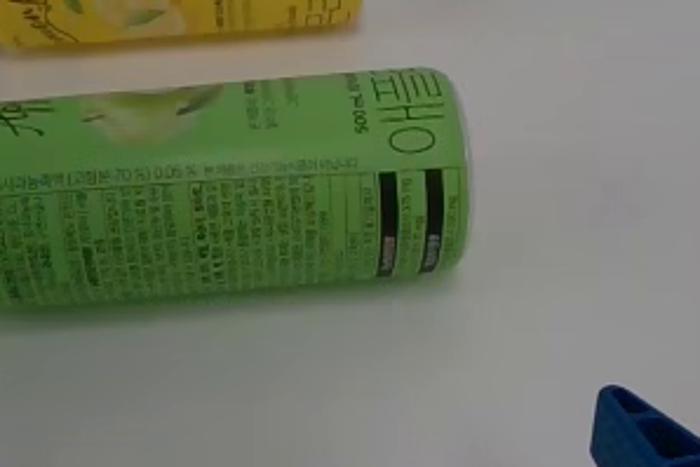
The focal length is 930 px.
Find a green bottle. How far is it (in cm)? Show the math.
Location: (224, 188)
Opposite edges: (110, 96), (128, 299)
Size in pixels = √((128 - 110)² + (299 - 96)²) = 204 px
Real size ≈ 6.0 cm
Distance from the camera = focal length × real size / size in pixels = 930 × 6.0 / 204 = 27.4 cm
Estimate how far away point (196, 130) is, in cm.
25.9
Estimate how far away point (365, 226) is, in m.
0.257
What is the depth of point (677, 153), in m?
0.336
